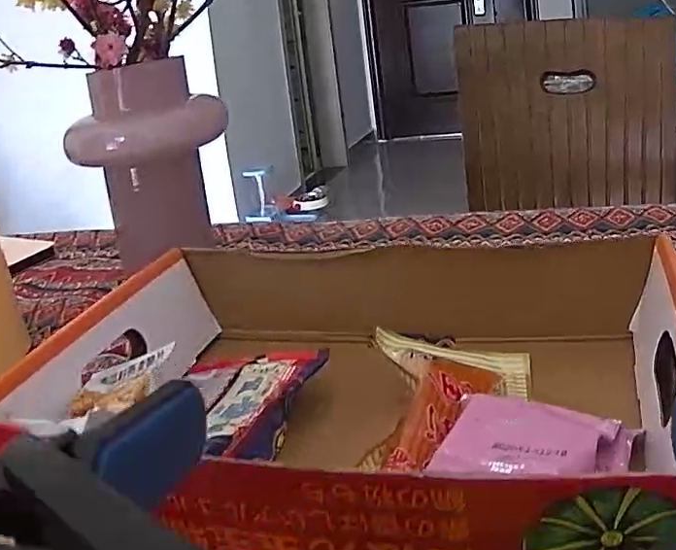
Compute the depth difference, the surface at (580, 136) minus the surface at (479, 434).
85.8 cm
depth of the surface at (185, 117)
57.9 cm
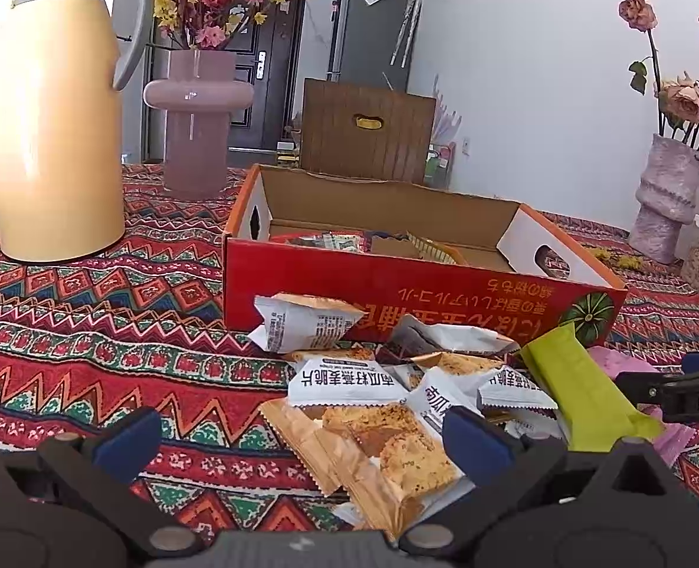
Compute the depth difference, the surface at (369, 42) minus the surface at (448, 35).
58.3 cm
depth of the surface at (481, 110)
184.2 cm
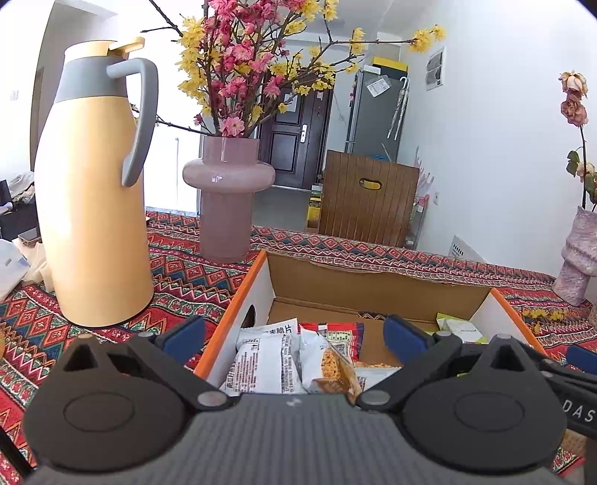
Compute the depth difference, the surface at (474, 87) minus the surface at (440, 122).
-52.8 cm
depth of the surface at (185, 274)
38.8 cm
